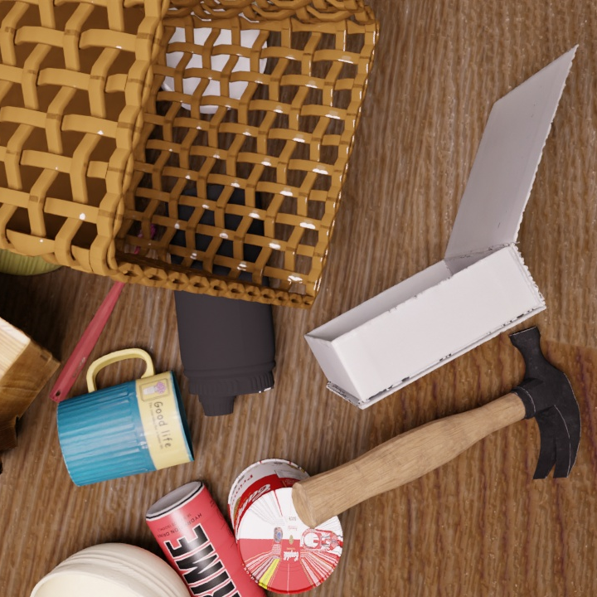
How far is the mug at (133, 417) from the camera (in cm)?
68.6
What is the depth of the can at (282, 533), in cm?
66.8
